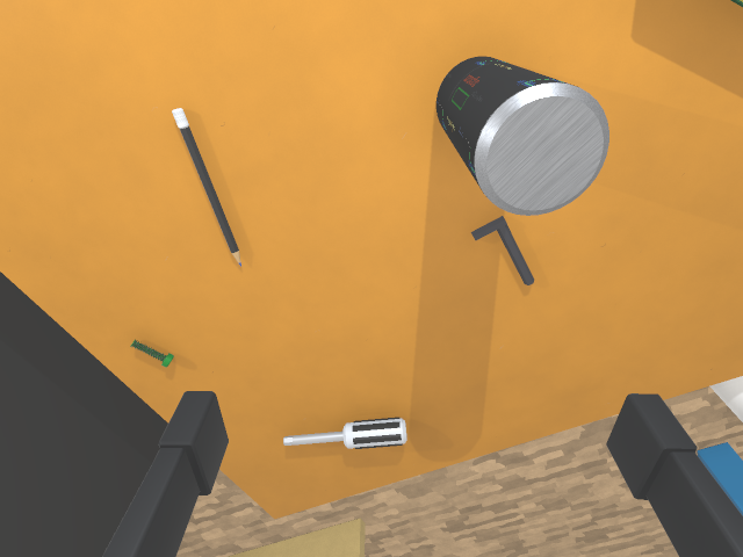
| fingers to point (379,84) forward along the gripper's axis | 23.0 cm. |
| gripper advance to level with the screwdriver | 20.6 cm. |
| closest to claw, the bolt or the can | The can. |
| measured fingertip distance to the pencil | 25.9 cm. |
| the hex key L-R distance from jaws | Right 9.1 cm. |
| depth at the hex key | 33.2 cm. |
